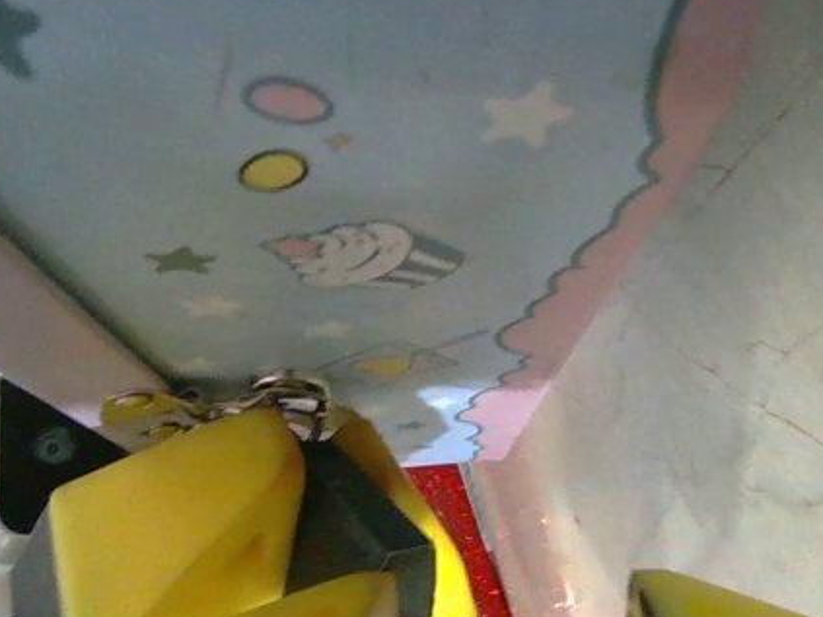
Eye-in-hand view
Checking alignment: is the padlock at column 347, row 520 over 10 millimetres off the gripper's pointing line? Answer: Yes.
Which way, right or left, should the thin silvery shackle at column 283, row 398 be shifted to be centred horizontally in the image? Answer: Right.
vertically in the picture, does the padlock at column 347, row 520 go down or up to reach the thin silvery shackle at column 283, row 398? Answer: Up.
